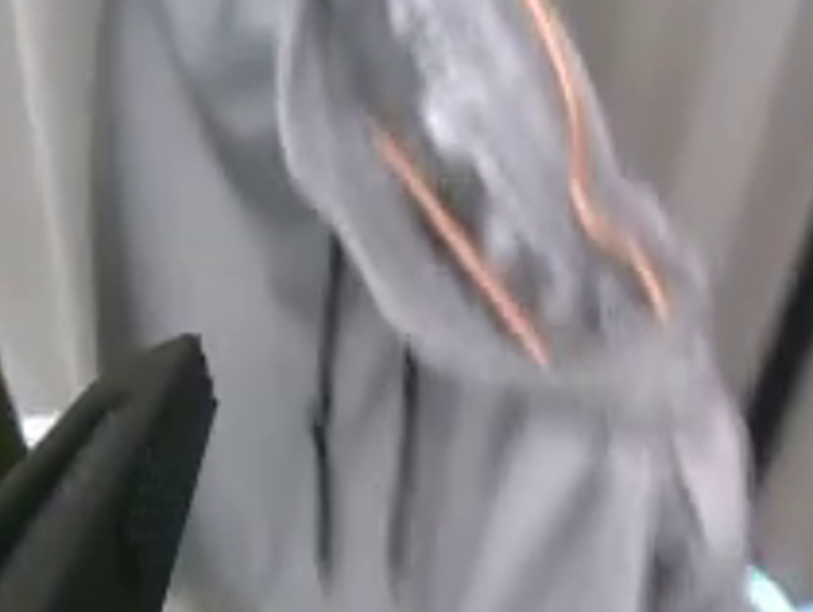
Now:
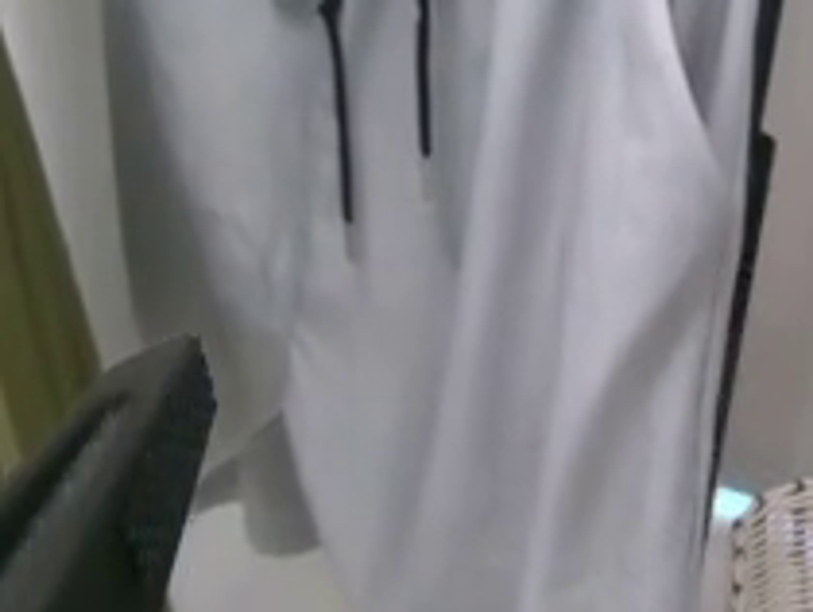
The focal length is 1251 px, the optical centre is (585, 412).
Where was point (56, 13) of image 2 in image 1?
[85, 40]
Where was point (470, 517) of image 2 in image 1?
out of view
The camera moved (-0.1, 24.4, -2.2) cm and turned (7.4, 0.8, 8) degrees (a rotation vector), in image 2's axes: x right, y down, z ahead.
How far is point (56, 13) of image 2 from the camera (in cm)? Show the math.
Same point in image 1: (85, 40)
Lens distortion: small
With the camera's turn undone = (85, 40) rotated by (-7.4, -0.8, -8) degrees = (43, 280)
Parallax in y = 280 − 13 = 267 px
Pixels from centre = 280 − 412 = -132 px
Depth = (focal length × move down − pixels from centre × move ahead) ÷ parallax = (1251 × 24.4 − (-132) × (-2.2)) ÷ 267 = (30524.4 − 290.4) ÷ 267 = 30234 ÷ 267 = 113.2 cm
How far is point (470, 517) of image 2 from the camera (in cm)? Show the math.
Same point in image 1: out of view, so can't triangulate
Depth by eye ≈ 54.4 cm
